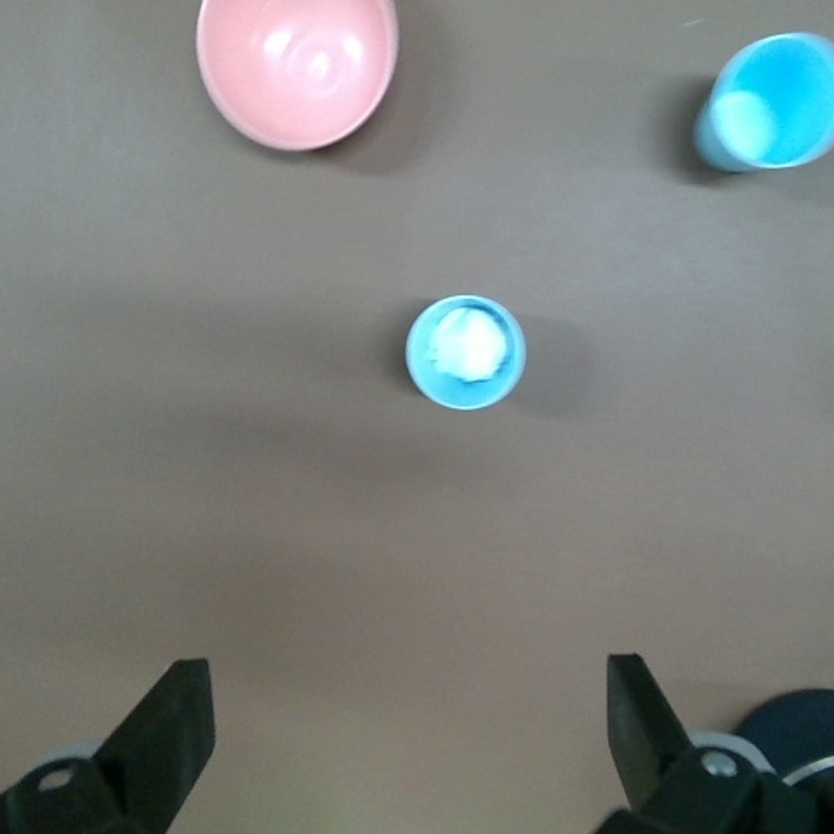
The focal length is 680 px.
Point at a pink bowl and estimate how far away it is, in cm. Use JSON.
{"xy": [296, 70], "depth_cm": 48.6}
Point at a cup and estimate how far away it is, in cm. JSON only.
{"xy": [782, 103], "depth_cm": 45.5}
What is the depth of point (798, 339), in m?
0.507
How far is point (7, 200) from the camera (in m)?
0.534
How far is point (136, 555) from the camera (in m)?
0.590
